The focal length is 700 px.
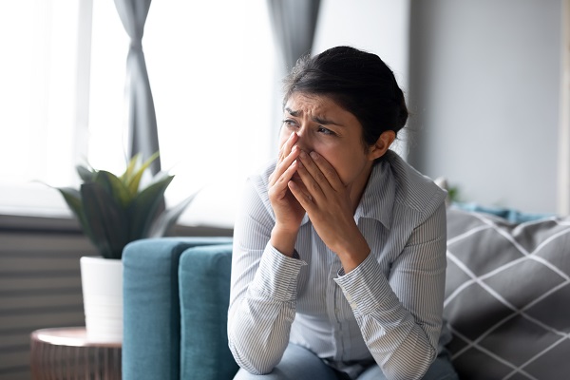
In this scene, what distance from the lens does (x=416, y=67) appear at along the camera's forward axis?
14.9 ft

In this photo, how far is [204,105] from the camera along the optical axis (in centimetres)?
328

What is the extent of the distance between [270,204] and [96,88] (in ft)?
5.20

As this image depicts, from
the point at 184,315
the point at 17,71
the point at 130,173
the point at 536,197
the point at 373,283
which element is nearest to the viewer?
the point at 373,283

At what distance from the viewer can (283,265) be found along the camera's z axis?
1.33 m

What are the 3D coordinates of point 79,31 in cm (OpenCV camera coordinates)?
(-78, -60, 267)

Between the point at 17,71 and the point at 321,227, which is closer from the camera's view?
the point at 321,227

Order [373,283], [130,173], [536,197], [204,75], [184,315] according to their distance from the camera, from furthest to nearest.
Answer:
[536,197]
[204,75]
[130,173]
[184,315]
[373,283]

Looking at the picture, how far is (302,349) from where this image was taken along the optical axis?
5.06 ft

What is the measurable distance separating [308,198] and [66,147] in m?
1.61

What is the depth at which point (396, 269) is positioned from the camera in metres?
1.44

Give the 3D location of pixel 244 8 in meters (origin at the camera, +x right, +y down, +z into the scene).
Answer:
(-0.20, -0.91, 3.52)

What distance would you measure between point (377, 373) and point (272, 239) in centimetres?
35

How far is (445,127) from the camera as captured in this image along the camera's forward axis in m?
4.38

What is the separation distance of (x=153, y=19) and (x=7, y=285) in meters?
1.35

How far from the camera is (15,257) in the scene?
2258mm

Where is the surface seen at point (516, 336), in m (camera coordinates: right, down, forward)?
(0.55, 0.35, 1.67)

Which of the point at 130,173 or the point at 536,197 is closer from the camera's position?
the point at 130,173

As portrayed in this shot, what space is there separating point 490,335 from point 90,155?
67.1 inches

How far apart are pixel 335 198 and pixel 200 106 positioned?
78.9 inches

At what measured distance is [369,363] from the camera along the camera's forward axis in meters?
1.53

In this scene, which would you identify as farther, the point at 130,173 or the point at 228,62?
the point at 228,62

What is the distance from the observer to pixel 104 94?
2.83m
